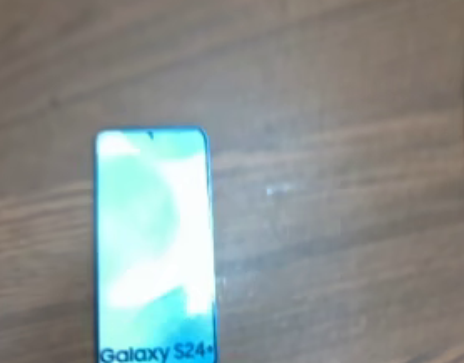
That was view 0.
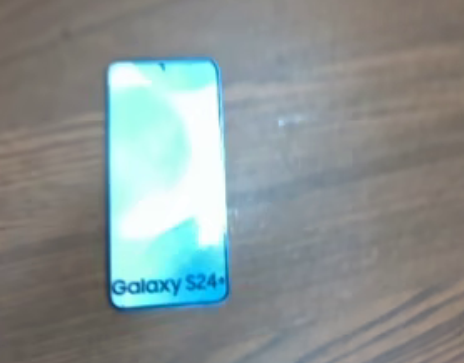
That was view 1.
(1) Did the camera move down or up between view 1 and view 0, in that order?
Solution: up
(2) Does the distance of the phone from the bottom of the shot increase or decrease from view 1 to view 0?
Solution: decrease
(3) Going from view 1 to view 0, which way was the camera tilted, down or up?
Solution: up
